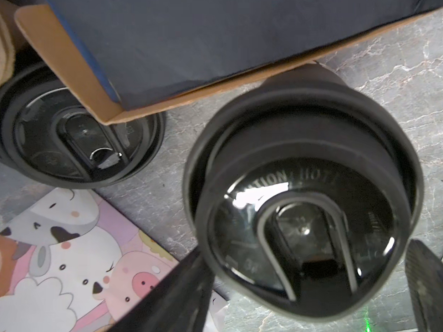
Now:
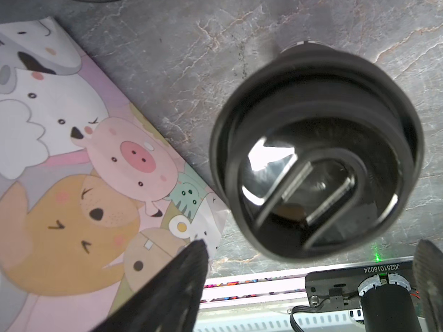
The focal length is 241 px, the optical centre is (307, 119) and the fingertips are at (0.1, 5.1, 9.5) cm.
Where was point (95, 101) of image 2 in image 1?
[111, 246]
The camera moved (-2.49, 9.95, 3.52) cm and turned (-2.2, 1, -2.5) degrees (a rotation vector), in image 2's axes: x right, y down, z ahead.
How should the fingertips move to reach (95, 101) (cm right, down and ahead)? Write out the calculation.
Same point in image 1: (111, 246)
Lens distortion: small, but non-square pixels can throw off triangulation
Estimated depth ≈ 17.4 cm
Right of the camera = (x − centre x) × depth / focal length = (95 − 307) × 17.4 / 241 = -15.3 cm
Down from the camera = (y − centre y) × depth / focal length = (101 − 119) × 17.4 / 241 = -1.3 cm
From the fingertips = (right, down, depth) − fingertips = (-15.3, -1.3, 17.4) − (0.1, 5.1, 9.5) = (-15.4, -6.4, 7.9) cm
Between the fingers? no
